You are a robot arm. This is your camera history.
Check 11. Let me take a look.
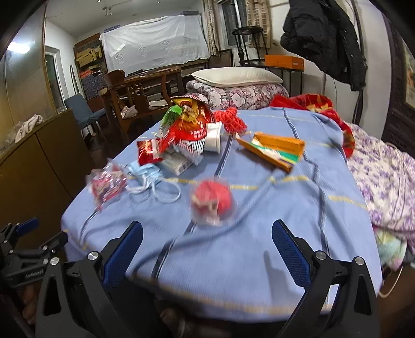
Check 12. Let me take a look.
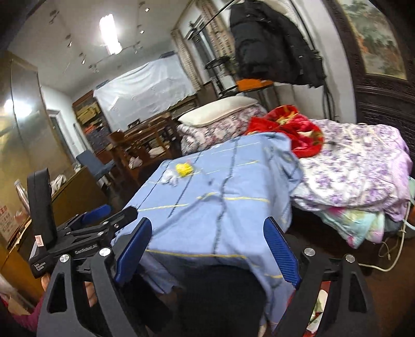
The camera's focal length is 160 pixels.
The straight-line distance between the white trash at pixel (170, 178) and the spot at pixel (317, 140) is 79.4 cm.
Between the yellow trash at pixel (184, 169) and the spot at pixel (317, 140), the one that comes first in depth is the yellow trash at pixel (184, 169).
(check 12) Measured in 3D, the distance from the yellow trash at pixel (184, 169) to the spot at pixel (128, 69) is 351.2 cm.
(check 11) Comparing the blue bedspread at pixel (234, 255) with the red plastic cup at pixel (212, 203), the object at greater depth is the red plastic cup.
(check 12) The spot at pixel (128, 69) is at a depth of 259.1 cm.
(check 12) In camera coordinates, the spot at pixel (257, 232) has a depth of 25.6 cm.
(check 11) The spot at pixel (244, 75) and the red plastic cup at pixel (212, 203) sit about 117.4 cm from each other.
